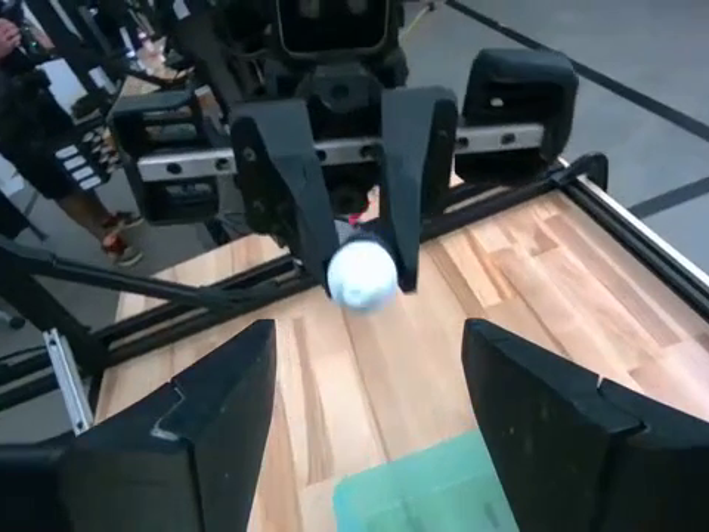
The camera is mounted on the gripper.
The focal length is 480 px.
### Looking at the picture, is the translucent green tray near (433, 492) down or up from the white dropper cap near (361, 271)? Just say which.
down

### Should the robot move its gripper left or right to line up with the translucent green tray near (433, 492)?
right

### Suppose the translucent green tray near (433, 492) doesn't move. Would the white dropper cap near (361, 271) have to travel farther from the camera or closer to the camera to reach it?
farther

